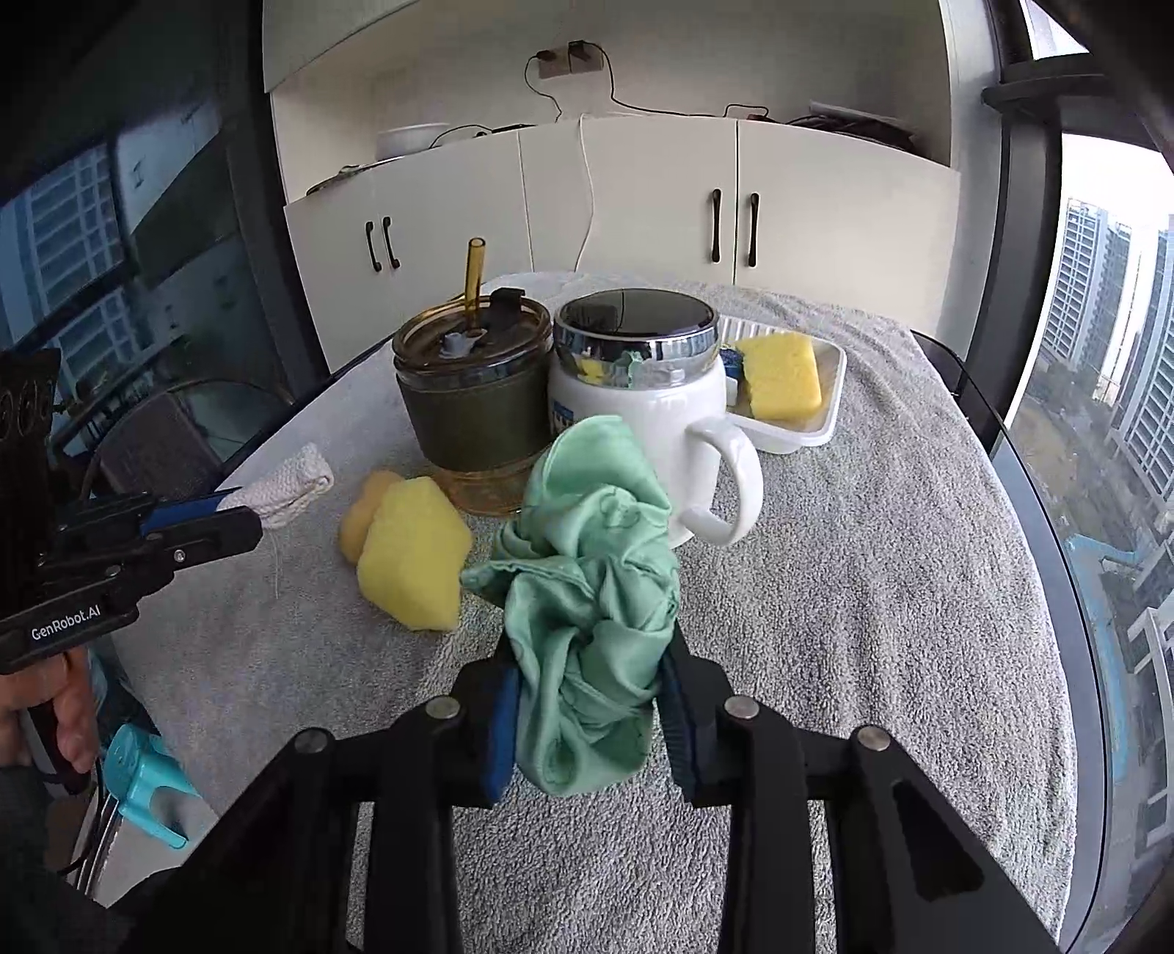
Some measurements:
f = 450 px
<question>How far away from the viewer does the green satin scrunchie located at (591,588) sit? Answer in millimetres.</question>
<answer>103</answer>
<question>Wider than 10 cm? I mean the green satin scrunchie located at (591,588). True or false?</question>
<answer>False</answer>
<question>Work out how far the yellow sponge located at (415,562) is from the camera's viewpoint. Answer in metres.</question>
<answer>0.191</answer>
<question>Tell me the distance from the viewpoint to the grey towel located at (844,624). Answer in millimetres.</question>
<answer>196</answer>
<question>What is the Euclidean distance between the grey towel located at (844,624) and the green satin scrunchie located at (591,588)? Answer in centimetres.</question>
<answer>16.4</answer>
